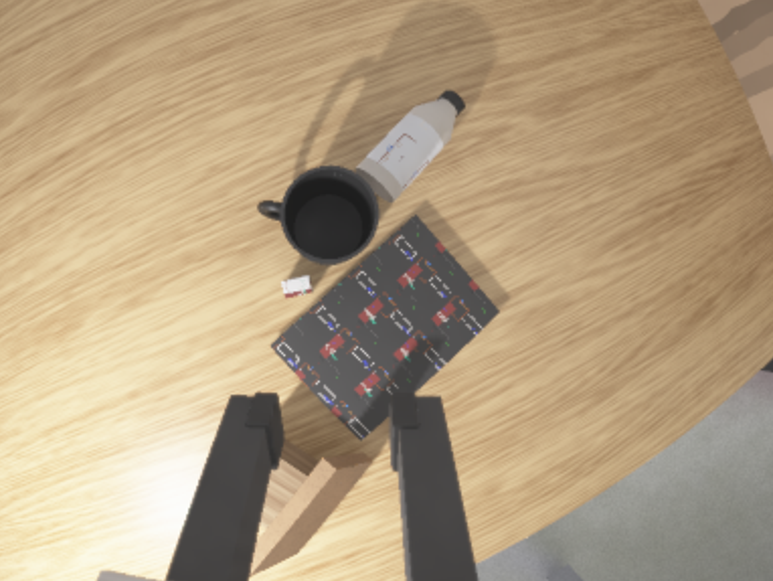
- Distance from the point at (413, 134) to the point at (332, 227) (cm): 13 centimeters
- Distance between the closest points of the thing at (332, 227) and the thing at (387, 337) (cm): 1 centimeter
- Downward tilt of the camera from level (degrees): 83°
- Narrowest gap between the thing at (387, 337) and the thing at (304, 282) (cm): 1 centimeter
